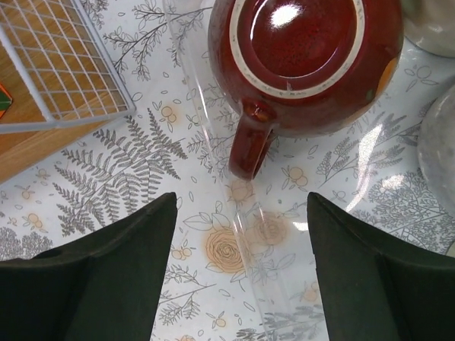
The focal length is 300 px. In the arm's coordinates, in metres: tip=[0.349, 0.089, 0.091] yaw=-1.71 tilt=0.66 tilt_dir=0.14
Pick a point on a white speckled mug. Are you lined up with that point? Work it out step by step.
White speckled mug: pixel (452, 143)
Spot straight below the gripper: (255, 177)
Error right in the image ≈ 0.097 m
Error up in the image ≈ 0.030 m
Image right, in the arm's axes = (cos(yaw), sin(yaw)) = (cos(-1.71), sin(-1.71)) = (-0.139, -0.990)
Image up, in the arm's axes = (-sin(yaw), cos(yaw)) = (0.990, -0.139)
Move = error right × image right + error up × image up = 0.097 × (-0.139, -0.990) + 0.030 × (0.990, -0.139) = (0.016, -0.100) m
New position = tip + move = (0.349, 0.089) + (0.016, -0.100) = (0.365, -0.011) m
Distance to move = √(0.016² + (-0.100)²) = 0.101 m
Lined up (within 0.02 m)? 0.101 ≥ 0.02, so no
